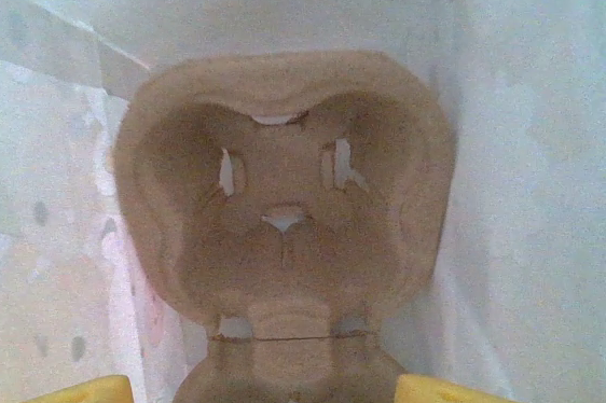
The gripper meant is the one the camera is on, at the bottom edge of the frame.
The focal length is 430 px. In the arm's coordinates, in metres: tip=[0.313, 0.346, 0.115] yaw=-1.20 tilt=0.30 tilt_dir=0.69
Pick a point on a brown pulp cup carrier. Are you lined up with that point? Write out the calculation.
Brown pulp cup carrier: pixel (283, 189)
Spot straight below the gripper: (280, 297)
Offset right in the image ≈ -0.001 m
Offset up in the image ≈ 0.040 m
Image right, in the arm's axes = (cos(yaw), sin(yaw)) = (cos(-1.20), sin(-1.20)) = (0.362, -0.932)
Image up, in the arm's axes = (-sin(yaw), cos(yaw)) = (0.932, 0.362)
Move = offset right * image right + offset up * image up = -0.001 * (0.362, -0.932) + 0.040 * (0.932, 0.362) = (0.037, 0.015) m
Goal = tip + move = (0.313, 0.346) + (0.037, 0.015) = (0.350, 0.361) m
Length of the move = sqrt(0.037^2 + 0.015^2) = 0.040 m
Lined up (within 0.02 m)? 0.040 >= 0.02, so no
